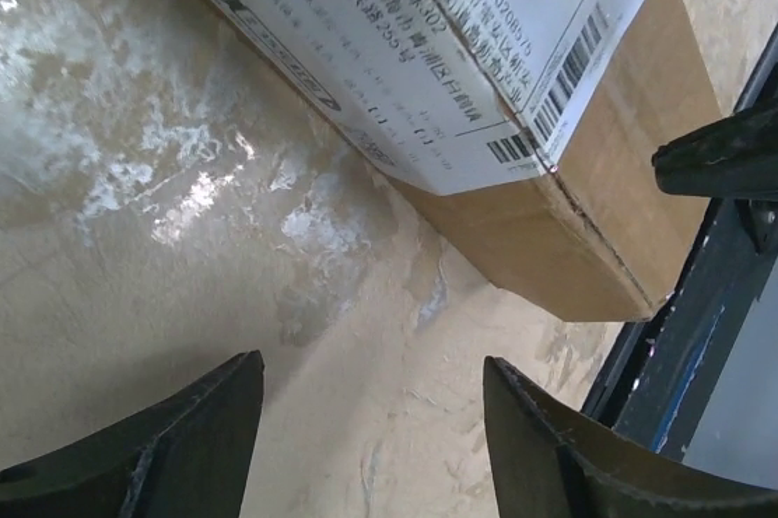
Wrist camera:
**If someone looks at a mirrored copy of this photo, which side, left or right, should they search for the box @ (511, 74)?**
left

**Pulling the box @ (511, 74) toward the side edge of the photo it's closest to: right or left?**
right

